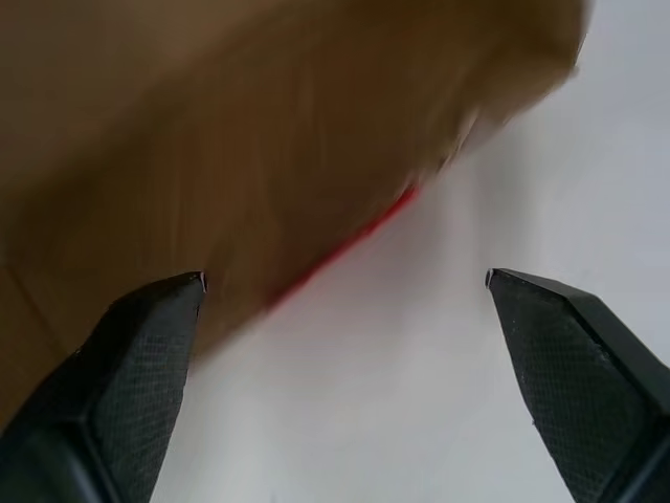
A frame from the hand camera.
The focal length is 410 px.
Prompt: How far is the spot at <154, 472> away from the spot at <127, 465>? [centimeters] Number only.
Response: 1.2

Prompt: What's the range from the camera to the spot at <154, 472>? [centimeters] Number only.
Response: 7.2

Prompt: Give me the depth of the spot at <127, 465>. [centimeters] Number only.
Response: 6.1

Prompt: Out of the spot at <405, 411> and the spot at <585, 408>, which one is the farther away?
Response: spot at <405, 411>

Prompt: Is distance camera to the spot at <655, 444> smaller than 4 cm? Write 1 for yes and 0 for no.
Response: 0

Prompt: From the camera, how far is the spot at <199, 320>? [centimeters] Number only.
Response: 10.8

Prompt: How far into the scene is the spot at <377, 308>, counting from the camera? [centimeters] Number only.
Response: 11.6

